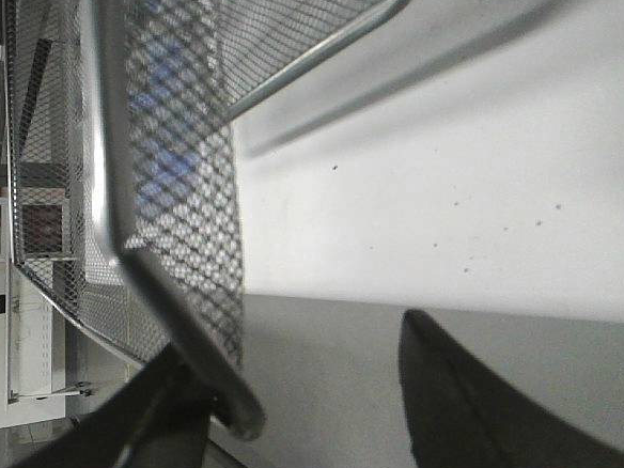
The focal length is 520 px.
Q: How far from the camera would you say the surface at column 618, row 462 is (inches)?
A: About 2.5 inches.
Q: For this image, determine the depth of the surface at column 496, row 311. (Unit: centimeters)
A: The depth is 16.7 centimeters.
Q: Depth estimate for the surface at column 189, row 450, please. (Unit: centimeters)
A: Depth: 9.5 centimeters.
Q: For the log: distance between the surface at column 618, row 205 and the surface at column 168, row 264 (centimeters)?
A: About 11.0 centimeters, straight-line.
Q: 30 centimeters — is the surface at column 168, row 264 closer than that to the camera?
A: yep
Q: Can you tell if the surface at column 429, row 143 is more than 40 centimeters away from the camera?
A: nope
